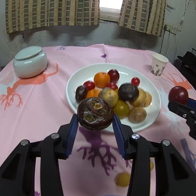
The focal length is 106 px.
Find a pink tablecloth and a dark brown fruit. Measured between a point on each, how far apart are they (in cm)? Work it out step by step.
Pink tablecloth: pixel (26, 118), depth: about 20.5 cm
Dark brown fruit: pixel (96, 113), depth: about 10.6 cm
Difference across the image: about 16.8 cm
Depth difference = 20.5 - 10.6 = 9.9 cm
Distance = sqrt(difference across the image^2 + depth difference^2) = sqrt(16.8^2 + 9.9^2) = 19.5 cm
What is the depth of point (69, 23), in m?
0.66
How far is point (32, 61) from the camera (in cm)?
29.5
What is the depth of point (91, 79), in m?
0.32
